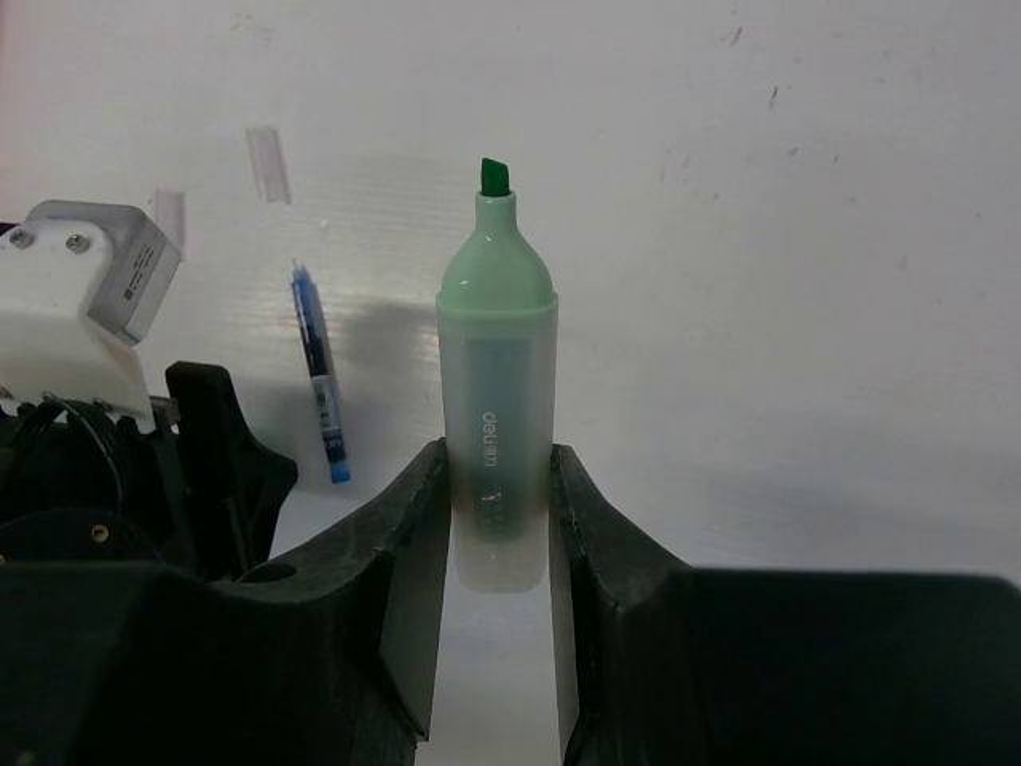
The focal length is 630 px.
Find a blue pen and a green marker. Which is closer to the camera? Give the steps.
Blue pen: at (307, 296), depth: about 33.9 cm
Green marker: at (498, 299), depth: about 11.5 cm
Comparison: 11.5 < 33.9
Answer: green marker
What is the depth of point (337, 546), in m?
0.086
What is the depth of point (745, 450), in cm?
30.4
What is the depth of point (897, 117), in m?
0.298
